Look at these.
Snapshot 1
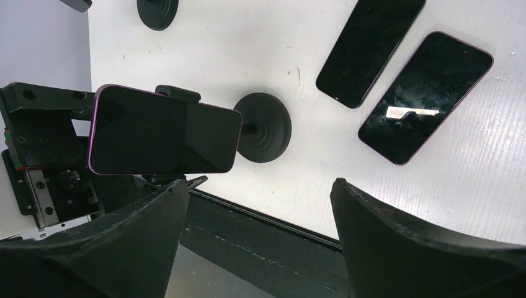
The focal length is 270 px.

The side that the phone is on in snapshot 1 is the left.
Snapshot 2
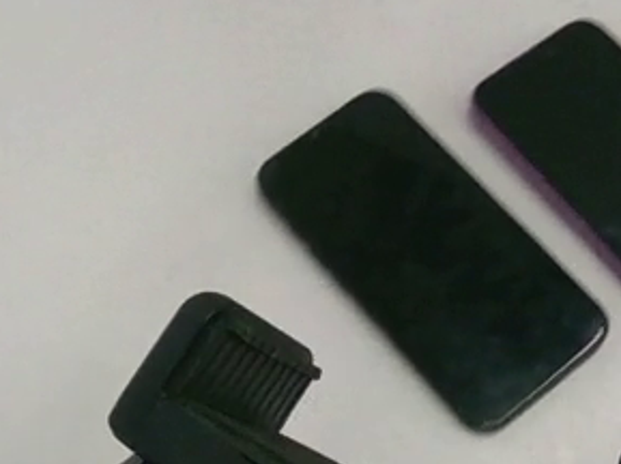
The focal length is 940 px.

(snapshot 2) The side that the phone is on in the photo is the right.
